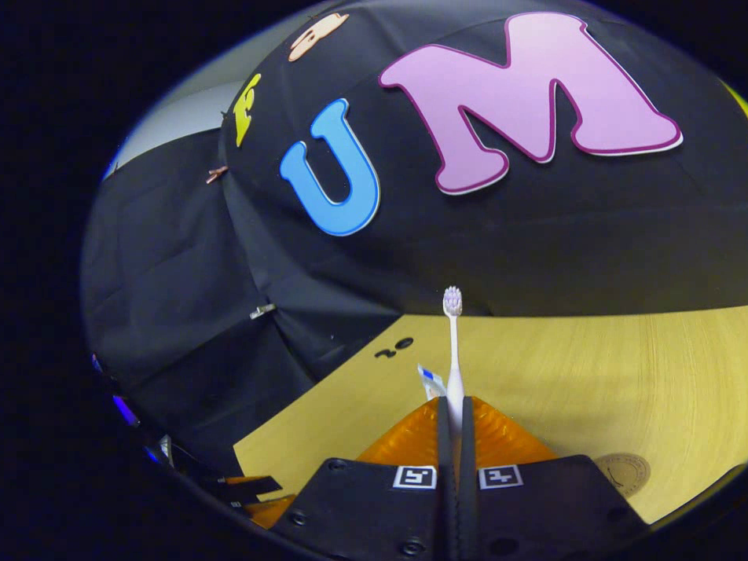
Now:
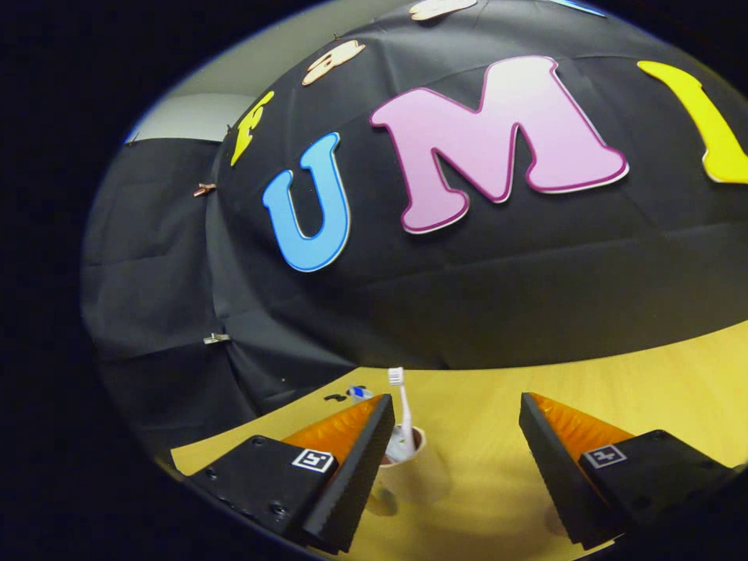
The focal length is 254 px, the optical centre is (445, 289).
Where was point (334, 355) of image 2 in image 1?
[378, 306]
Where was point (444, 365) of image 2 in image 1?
[490, 315]
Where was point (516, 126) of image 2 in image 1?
[554, 82]
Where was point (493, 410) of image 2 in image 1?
[538, 360]
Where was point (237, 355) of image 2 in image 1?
[285, 322]
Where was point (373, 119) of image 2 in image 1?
[383, 81]
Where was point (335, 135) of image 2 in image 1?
[343, 101]
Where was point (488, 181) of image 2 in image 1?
[528, 140]
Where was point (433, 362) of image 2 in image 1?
[478, 310]
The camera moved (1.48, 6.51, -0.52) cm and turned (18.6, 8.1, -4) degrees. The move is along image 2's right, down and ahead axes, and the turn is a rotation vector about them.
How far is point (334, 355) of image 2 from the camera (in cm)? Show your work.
Same point in image 1: (378, 306)
Lens distortion: too large to triangulate
Depth by eye ≈ 65.6 cm
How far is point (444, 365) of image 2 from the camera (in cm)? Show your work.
Same point in image 1: (490, 315)
Lens distortion: too large to triangulate
Depth by eye ≈ 53.9 cm
